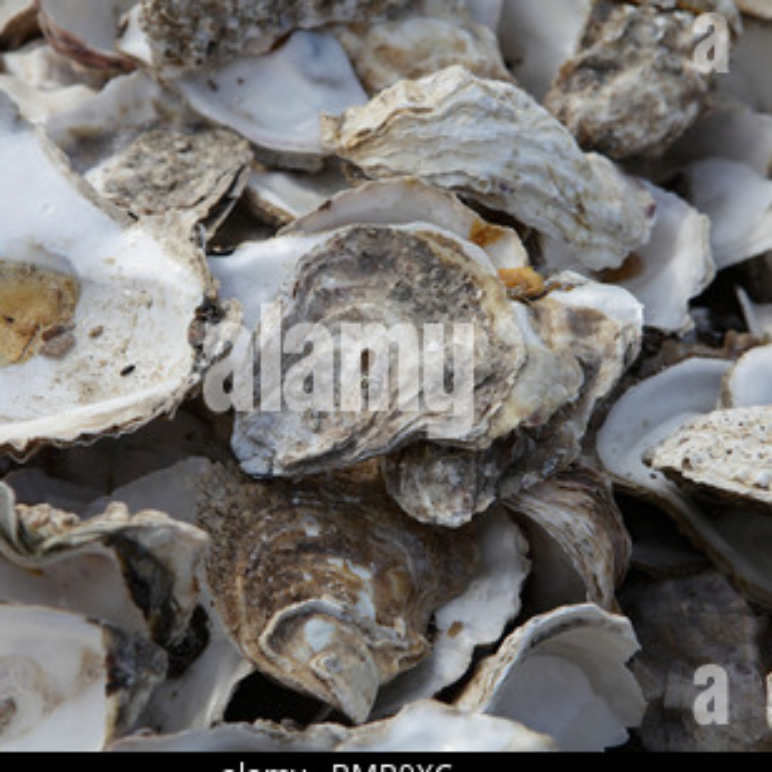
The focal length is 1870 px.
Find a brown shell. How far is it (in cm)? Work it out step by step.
Pixel: (327, 582)
Opposite edges: (199, 525), (427, 627)
Apparent span = √((427 - 199)² + (627 - 525)²) = 250 px
Physical span ≈ 5.6 cm
Distance = focal length · physical span / apparent span = 1870 · 5.6 / 250 = 41.9 cm
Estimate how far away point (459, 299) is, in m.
0.437
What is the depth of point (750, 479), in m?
0.410
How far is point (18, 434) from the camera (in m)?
0.410
